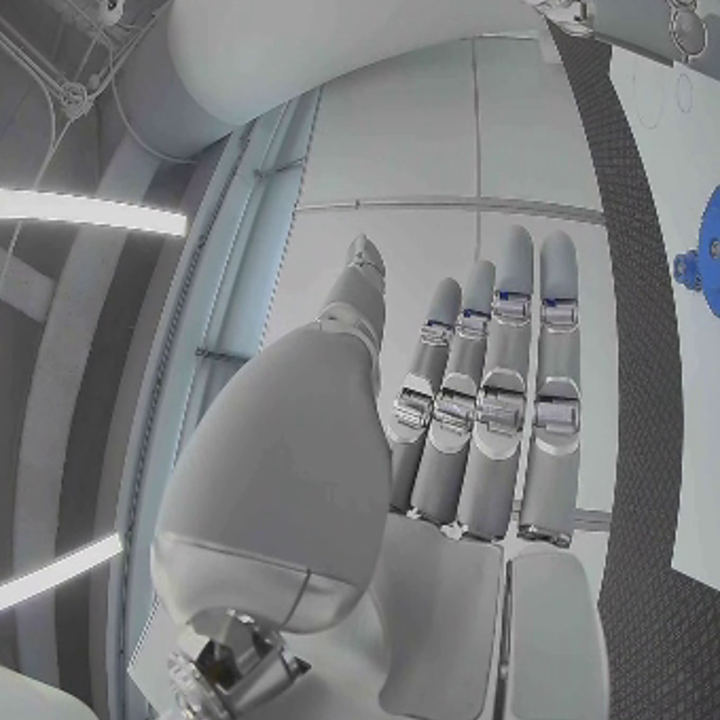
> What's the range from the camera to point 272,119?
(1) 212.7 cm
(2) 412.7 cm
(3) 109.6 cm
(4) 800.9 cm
1
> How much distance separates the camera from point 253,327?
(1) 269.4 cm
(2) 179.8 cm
2
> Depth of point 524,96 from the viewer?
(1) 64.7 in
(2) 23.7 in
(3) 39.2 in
3
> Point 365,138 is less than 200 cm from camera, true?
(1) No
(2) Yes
2
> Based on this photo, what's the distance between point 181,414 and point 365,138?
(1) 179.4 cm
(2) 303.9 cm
1
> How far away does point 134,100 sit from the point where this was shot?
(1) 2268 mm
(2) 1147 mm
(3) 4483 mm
2
